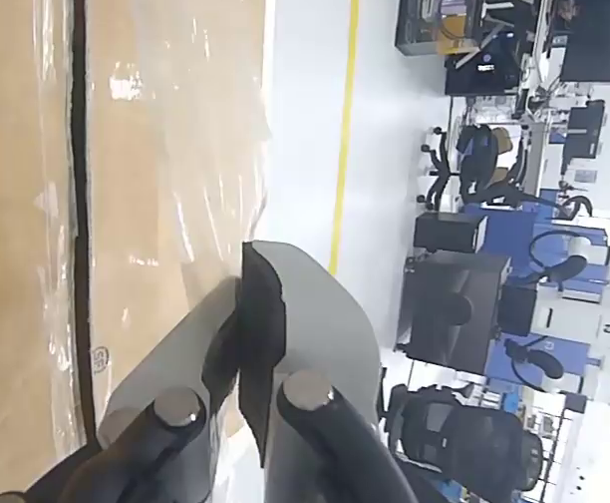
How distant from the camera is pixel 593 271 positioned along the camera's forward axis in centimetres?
362.9

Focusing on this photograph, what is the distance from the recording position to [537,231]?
4.14 metres

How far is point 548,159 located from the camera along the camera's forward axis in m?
5.28

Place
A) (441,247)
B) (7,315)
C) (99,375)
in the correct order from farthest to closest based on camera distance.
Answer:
1. (441,247)
2. (99,375)
3. (7,315)

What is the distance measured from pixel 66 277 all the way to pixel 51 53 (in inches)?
3.05

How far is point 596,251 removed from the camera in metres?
3.60

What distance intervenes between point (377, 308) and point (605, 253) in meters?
1.75

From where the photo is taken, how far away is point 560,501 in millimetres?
5880

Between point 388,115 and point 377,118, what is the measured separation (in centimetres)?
19.3

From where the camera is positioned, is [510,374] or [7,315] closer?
[7,315]

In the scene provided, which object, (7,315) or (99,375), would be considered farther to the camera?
(99,375)

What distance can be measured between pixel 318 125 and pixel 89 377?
1954 millimetres

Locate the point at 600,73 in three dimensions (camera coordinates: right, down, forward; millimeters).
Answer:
(1828, -1109, 3166)

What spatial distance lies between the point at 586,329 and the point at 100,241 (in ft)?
13.60

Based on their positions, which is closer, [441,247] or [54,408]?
[54,408]

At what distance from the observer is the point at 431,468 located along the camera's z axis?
3018 millimetres

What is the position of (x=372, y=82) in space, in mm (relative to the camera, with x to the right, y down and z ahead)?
(316, -849, 2503)

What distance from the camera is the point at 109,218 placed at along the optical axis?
7.21 inches

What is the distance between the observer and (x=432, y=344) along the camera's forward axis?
12.695 feet

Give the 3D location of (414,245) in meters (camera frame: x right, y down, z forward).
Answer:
(0.808, -0.044, 3.835)

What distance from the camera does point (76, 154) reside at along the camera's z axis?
0.17m

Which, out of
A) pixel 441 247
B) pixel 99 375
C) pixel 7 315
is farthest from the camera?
pixel 441 247

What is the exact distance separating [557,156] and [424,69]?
273.2 cm
